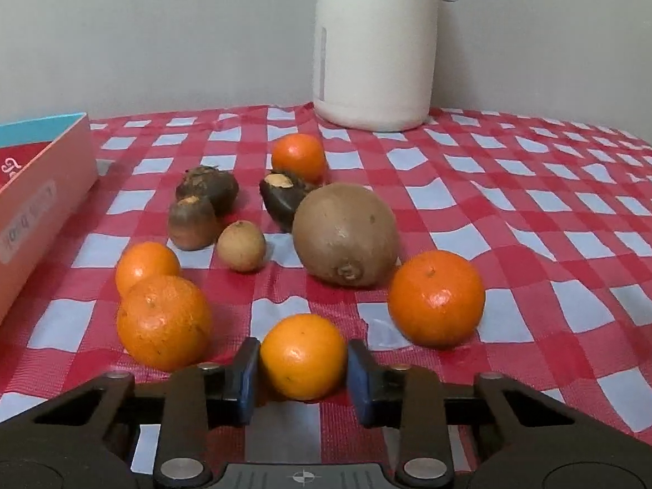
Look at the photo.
<question>Does the width of the brown kiwi @ (x=345, y=235) fall short of 2.8 centimeters?</question>
<answer>no</answer>
<question>Assuming the camera doesn't move, which way should the largest orange @ (x=437, y=292) be pushed sideways so it sits in the horizontal centre of the image?</question>
<answer>left</answer>
